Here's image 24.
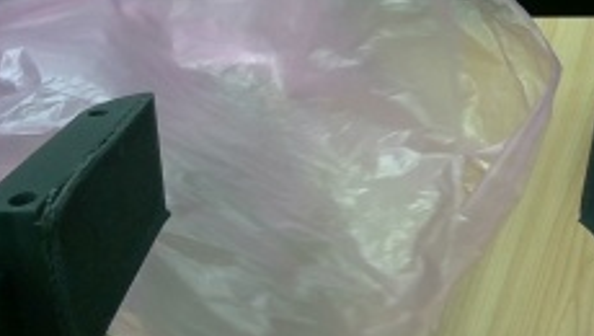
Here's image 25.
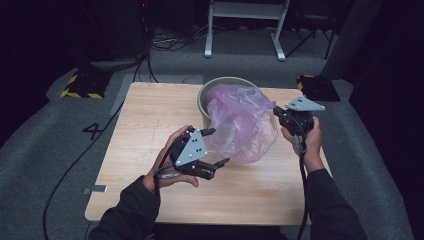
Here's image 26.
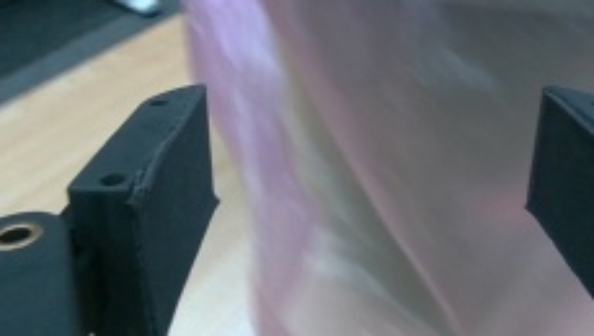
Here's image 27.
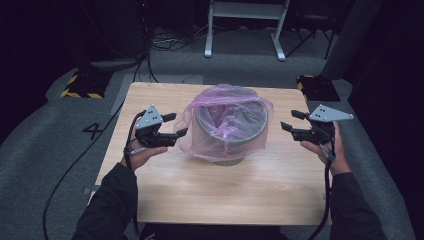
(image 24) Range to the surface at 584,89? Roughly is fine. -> The surface at 584,89 appears at a camera distance of 418 mm.
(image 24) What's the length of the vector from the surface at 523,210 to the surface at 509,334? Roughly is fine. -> In the real scene, the surface at 523,210 and the surface at 509,334 are separated by 88 mm, point to point.
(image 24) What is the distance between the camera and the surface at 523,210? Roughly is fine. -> The image puts the surface at 523,210 at a depth of 360 mm.
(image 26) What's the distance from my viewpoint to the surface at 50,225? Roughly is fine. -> The estimated depth of the surface at 50,225 from the camera is 74 mm.
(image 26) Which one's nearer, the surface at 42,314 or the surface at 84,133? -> Between the surface at 42,314 and the surface at 84,133, the one more in the foreground is the surface at 42,314.
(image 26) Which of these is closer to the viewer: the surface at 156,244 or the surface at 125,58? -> Of the two, the surface at 156,244 and the surface at 125,58, the one nearest the camera is the surface at 156,244.
